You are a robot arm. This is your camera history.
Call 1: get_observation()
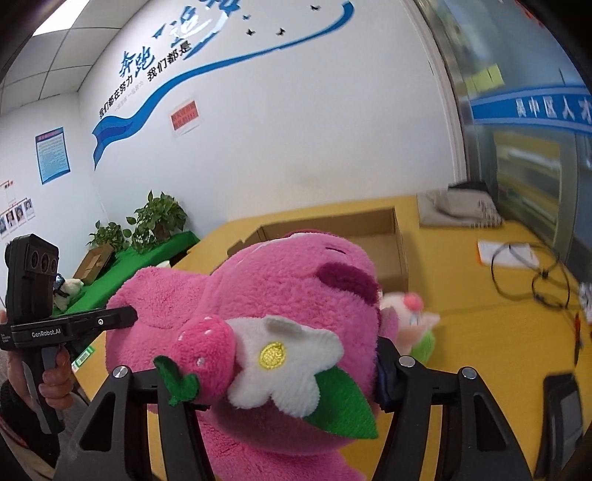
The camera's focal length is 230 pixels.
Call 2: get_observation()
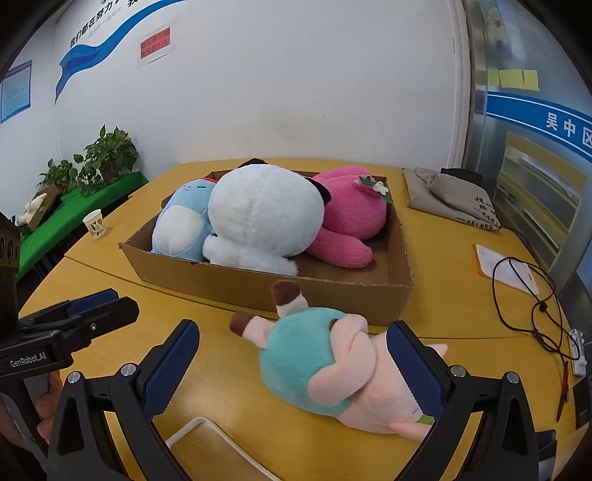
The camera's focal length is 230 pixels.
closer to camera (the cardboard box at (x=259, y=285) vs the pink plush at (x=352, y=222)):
cardboard box
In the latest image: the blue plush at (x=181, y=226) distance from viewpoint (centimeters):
31.7
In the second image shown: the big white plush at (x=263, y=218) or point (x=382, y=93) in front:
big white plush at (x=263, y=218)
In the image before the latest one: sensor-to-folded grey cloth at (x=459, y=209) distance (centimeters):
57.9
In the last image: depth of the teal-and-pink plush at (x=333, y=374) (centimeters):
14.6
